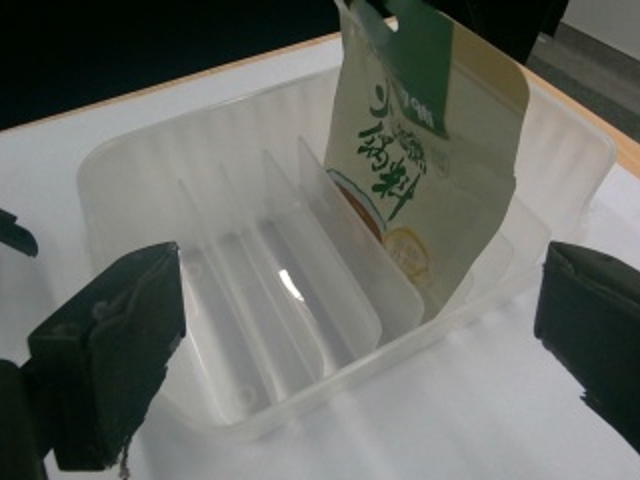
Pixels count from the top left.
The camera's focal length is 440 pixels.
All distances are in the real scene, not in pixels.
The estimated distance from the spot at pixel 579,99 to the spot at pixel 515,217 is 1444 millimetres.
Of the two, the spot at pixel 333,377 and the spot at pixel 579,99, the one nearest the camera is the spot at pixel 333,377.
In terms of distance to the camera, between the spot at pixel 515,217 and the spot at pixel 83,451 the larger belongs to the spot at pixel 515,217.
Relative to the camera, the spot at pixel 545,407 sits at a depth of 221 millimetres.
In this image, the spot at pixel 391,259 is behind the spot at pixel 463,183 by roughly 36 millimetres.
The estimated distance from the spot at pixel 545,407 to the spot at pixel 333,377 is 120 millimetres.
